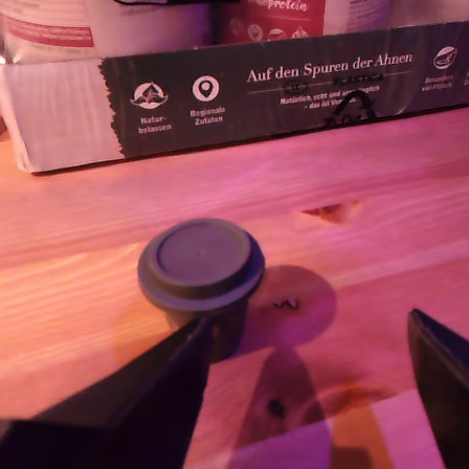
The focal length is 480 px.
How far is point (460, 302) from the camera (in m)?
0.18
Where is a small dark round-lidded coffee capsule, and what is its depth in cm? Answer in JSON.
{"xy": [200, 269], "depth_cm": 13.0}
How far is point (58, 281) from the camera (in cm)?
17.9
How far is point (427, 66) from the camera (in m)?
0.26
